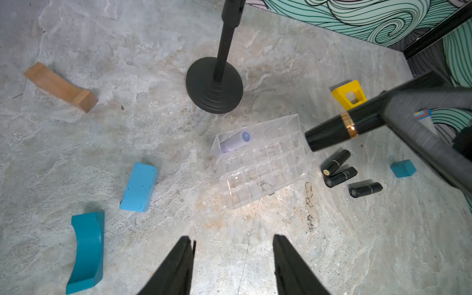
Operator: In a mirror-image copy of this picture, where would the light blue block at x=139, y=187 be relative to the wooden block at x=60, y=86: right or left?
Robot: left
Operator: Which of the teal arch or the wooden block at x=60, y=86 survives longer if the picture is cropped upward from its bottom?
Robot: the wooden block
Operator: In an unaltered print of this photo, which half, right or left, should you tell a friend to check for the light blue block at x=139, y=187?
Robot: left
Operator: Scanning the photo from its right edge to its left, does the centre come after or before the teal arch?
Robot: before
